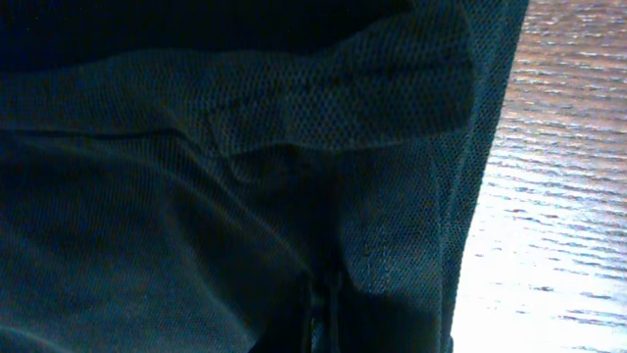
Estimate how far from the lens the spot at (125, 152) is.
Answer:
About 0.088 m.
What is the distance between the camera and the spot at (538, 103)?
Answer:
About 0.073 m.
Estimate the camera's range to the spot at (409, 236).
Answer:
About 0.082 m.
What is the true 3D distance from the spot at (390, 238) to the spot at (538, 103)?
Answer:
About 0.047 m.
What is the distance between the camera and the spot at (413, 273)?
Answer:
About 0.085 m.
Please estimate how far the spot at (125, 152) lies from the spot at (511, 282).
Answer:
About 0.116 m.
